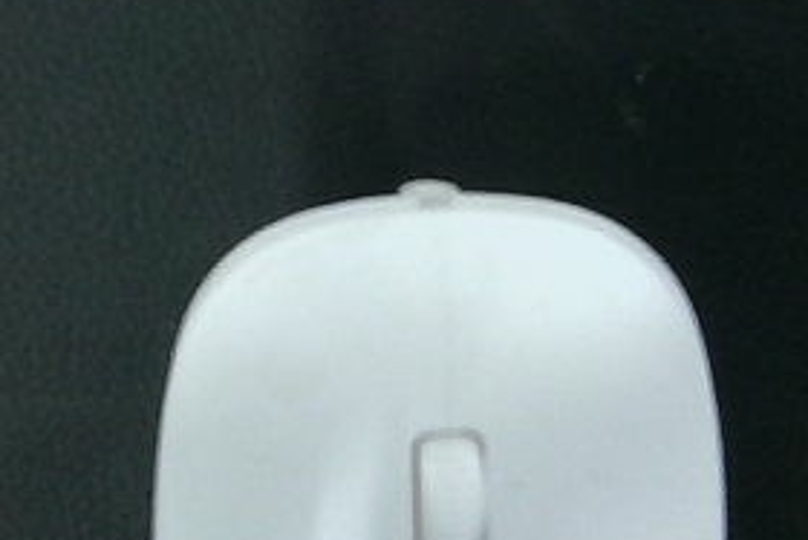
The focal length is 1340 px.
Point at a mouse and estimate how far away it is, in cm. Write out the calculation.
Location: (442, 506)
Opposite edges: (154, 508), (722, 508)
Apparent size = 722 - 154 = 568 px
Physical size ≈ 5.7 cm
Depth = focal length * physical size / apparent size = 1340 * 5.7 / 568 = 13.4 cm
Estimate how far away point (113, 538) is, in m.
0.179
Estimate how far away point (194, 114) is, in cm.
16.4
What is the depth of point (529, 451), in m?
0.132
